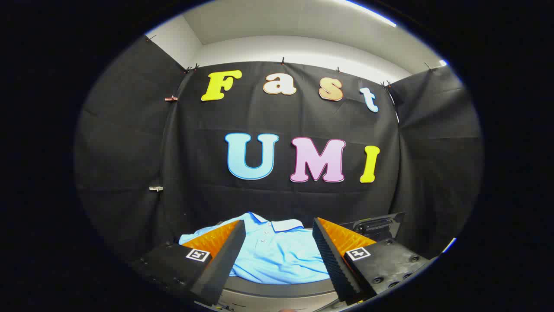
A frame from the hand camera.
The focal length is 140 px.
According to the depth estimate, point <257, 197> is 81.3 cm from the camera.
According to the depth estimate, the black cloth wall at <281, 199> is 82.7 cm from the camera.
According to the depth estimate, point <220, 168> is 78.6 cm from the camera.
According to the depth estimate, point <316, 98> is 86.3 cm from the camera.
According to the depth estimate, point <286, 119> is 84.1 cm from the camera.
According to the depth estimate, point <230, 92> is 79.8 cm from the camera.
